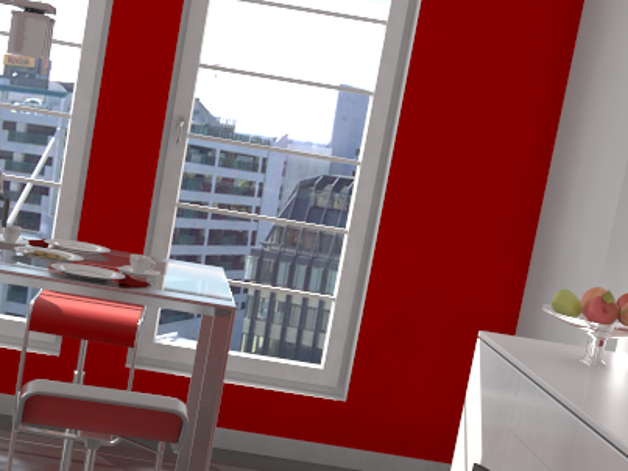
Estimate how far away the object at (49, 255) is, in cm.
411.8
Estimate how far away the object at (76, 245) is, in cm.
440.7
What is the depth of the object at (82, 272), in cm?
389.6
